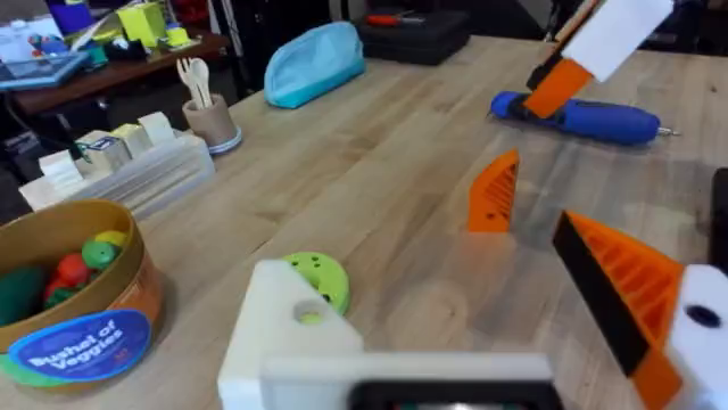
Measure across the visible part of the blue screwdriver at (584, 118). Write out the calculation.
True size ~ 4.3 cm
Endpoints: (582, 136), (587, 102)
Apparent size = sqrt((587 - 582)**2 + (136 - 102)**2) = 34 px
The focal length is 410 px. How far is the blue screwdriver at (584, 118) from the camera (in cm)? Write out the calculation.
Distance = focal length * true size / apparent size = 410 * 4.3 / 34 = 51.9 cm
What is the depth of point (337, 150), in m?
0.582
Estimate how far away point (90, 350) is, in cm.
29.5
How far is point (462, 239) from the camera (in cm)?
41.8
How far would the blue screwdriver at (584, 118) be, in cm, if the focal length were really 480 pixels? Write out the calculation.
Distance = focal length * true size / apparent size = 480 * 4.3 / 34 = 60.7 cm
